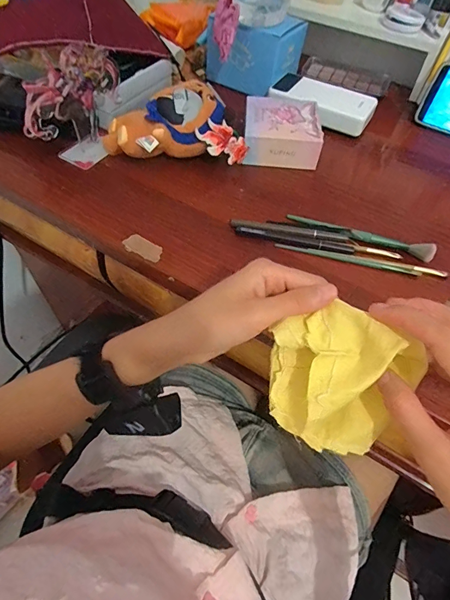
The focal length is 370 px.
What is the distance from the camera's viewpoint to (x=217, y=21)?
19.10 inches

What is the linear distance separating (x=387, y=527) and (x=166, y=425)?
1.273ft

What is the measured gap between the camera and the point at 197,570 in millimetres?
319

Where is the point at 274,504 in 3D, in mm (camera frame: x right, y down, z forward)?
(55, 224, 405)

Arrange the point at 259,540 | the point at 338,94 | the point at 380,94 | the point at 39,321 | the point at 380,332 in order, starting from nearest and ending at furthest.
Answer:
the point at 380,332, the point at 259,540, the point at 338,94, the point at 380,94, the point at 39,321

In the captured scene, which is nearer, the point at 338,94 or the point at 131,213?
the point at 131,213

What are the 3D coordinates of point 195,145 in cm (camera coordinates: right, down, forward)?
(-3.4, -17.8, 42.8)

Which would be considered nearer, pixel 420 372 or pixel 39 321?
pixel 420 372

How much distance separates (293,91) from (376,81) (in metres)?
0.173

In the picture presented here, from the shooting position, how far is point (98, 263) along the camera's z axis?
49.2cm

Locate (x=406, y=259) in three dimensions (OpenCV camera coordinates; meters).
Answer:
(0.190, -0.042, 0.389)

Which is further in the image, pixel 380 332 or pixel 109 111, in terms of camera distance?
pixel 109 111

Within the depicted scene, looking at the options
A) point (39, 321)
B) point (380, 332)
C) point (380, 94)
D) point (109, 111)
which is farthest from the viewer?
point (39, 321)

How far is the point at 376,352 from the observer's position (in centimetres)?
22.7

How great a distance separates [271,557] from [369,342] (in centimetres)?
26.9

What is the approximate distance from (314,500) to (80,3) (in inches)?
24.31

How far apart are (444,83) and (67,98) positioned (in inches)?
19.30

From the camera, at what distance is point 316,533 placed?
0.406 meters

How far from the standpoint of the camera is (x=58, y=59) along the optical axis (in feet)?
1.226

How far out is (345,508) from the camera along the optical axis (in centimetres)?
45.0

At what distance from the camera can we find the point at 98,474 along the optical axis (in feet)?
1.337

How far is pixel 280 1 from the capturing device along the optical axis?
498mm

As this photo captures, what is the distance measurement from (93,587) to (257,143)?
0.442 metres
